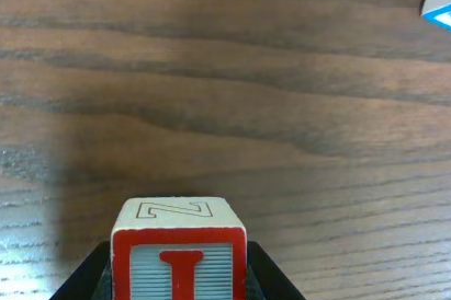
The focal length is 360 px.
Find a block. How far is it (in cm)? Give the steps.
Pixel: (179, 234)
Opposite edges: (112, 264), (246, 264)
Span in pixels = 246 − 112 = 134 px
Actual span ≈ 2.9 cm
Depth = focal length × actual span ÷ span in pixels = 360 × 2.9 ÷ 134 = 7.8 cm
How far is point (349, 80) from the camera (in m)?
0.119
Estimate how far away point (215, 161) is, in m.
0.113
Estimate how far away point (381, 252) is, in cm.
12.3
